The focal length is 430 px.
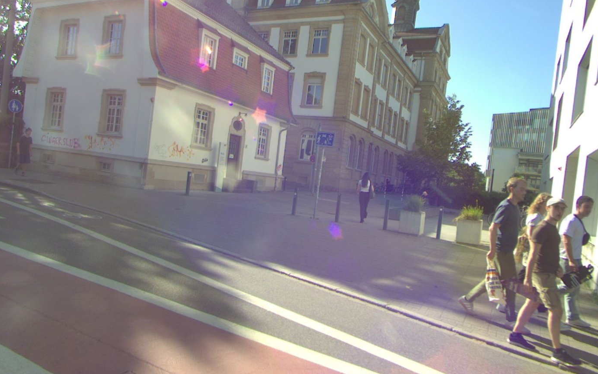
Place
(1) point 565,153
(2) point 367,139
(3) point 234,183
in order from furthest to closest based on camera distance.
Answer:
(2) point 367,139
(3) point 234,183
(1) point 565,153

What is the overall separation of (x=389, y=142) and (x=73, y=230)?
146 feet

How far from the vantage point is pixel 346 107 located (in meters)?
36.0

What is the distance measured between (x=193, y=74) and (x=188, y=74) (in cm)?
43

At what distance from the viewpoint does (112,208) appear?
39.3 ft

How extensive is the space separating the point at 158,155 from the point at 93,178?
11.1 feet

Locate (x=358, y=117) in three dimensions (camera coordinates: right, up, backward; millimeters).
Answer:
(5326, 6028, -38770)

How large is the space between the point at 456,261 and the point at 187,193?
11.9 metres

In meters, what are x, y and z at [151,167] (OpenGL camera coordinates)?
(-5.91, 0.76, -16.79)

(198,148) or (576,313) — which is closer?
(576,313)

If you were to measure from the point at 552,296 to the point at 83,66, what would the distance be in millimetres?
19534

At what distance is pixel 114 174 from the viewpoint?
17415 mm

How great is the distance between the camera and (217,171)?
20.1 meters

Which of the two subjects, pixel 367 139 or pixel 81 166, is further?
pixel 367 139

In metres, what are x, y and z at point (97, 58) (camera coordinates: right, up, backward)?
(-8.79, 5.40, -18.22)

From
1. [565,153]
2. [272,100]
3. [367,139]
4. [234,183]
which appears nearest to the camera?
[565,153]

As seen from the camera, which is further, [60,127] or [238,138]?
[238,138]

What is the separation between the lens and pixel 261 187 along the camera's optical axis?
24708 millimetres

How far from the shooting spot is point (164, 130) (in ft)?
56.7

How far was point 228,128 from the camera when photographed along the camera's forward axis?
69.8 feet

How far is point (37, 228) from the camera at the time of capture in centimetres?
797

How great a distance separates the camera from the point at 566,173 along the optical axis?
15.3 meters

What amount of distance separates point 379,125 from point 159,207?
37.3 meters
